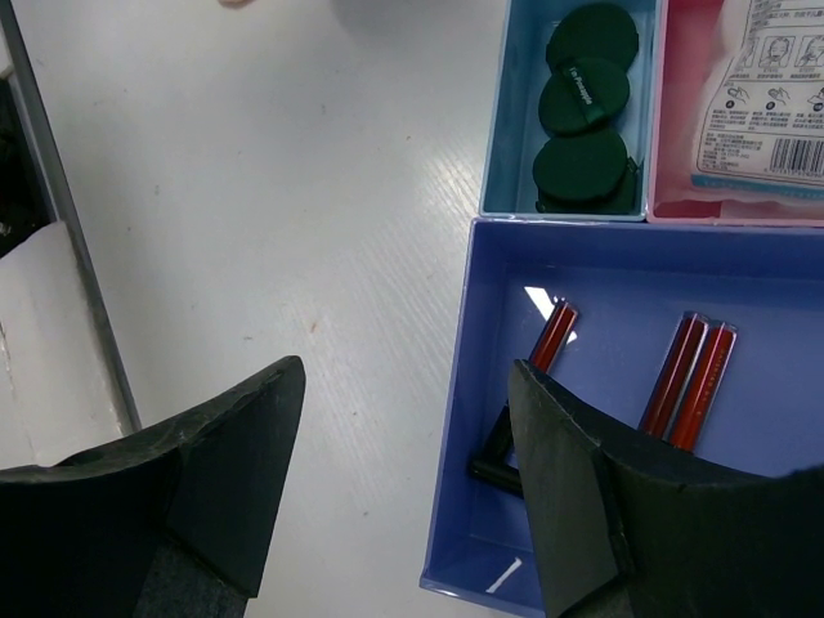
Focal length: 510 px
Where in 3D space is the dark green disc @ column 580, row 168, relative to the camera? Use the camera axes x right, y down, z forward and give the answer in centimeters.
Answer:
(8.7, -7.7, 28.1)
